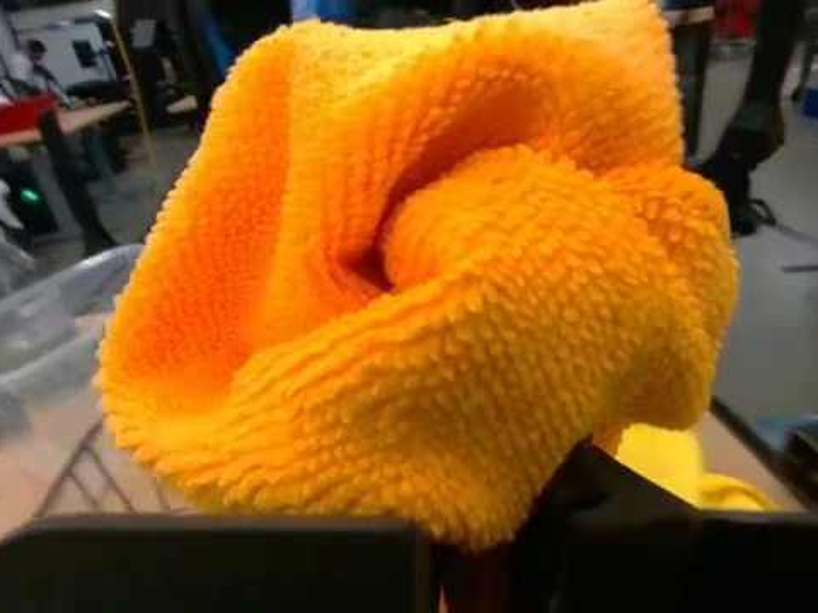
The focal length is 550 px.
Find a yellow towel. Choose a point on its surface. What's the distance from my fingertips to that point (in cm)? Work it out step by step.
Where the fingertips would meet: pixel (458, 408), depth: about 11.0 cm
Yellow towel: pixel (430, 295), depth: about 6.2 cm
Forward = object depth - fingertip depth = 6.2 - 11.0 = -4.8 cm
Right of the fingertips: about -0.8 cm
Down from the fingertips: about -2.1 cm
Distance = sqrt(forward^2 + right^2 + down^2) = sqrt((-4.8)^2 + (-0.8)^2 + (-2.1)^2) = 5.3 cm
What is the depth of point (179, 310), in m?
0.081
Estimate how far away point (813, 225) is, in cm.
271.3
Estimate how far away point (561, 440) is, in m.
0.066
